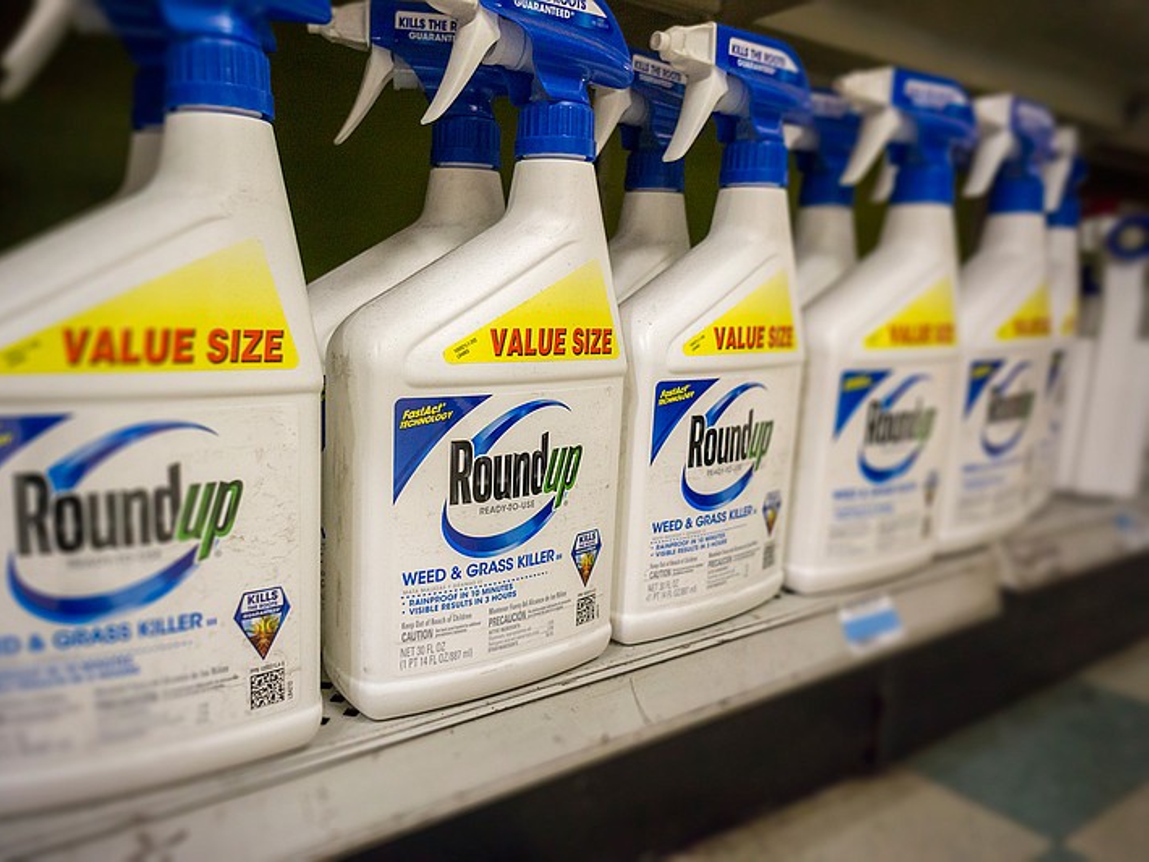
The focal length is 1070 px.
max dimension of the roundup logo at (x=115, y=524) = 7.0 cm
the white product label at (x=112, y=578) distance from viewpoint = 31.2 cm
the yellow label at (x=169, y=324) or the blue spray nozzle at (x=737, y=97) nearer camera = the yellow label
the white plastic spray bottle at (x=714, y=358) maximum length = 24.2 cm
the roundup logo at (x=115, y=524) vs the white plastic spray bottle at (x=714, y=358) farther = the white plastic spray bottle
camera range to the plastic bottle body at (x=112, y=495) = 30.8 cm
